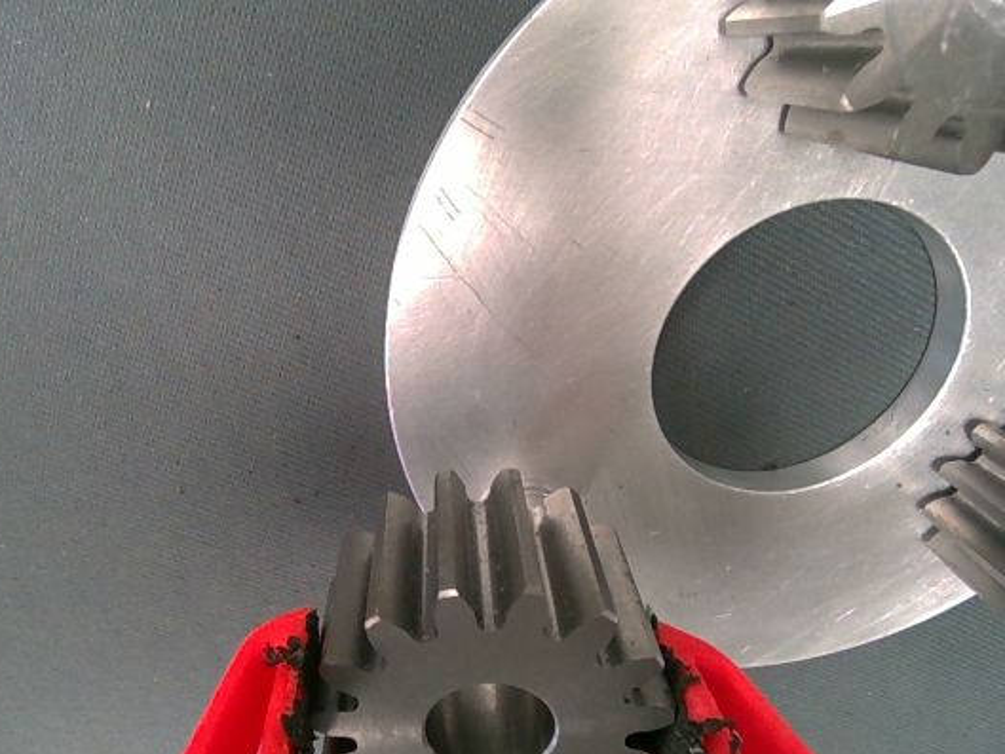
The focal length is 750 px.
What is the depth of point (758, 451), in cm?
13.8
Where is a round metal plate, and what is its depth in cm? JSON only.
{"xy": [606, 156], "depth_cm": 10.8}
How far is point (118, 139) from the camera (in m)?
0.110
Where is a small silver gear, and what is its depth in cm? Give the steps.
Pixel: (493, 663)
Endpoints: (321, 675), (650, 625)
Apparent span = √((650 - 321)² + (675 - 625)²) = 333 px
True span ≈ 3.7 cm
Depth = focal length · true span / apparent span = 750 · 3.7 / 333 = 8.3 cm
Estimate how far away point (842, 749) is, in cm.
18.0
